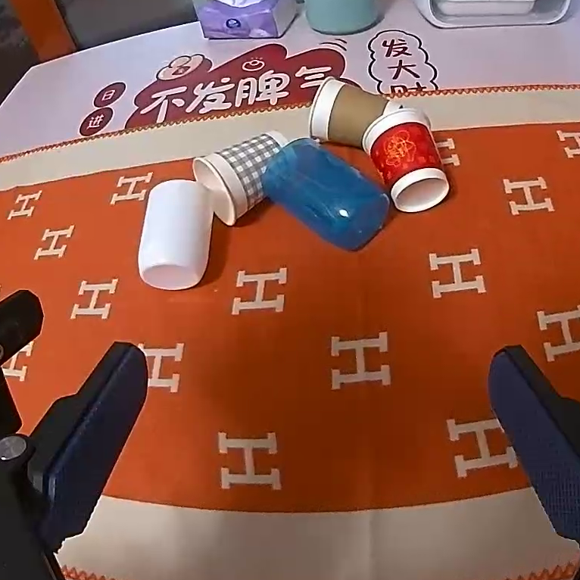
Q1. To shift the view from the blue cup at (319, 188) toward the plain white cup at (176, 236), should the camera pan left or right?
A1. left

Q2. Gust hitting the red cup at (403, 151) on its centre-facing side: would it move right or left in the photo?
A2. right

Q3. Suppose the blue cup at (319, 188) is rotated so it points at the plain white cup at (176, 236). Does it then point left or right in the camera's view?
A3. left

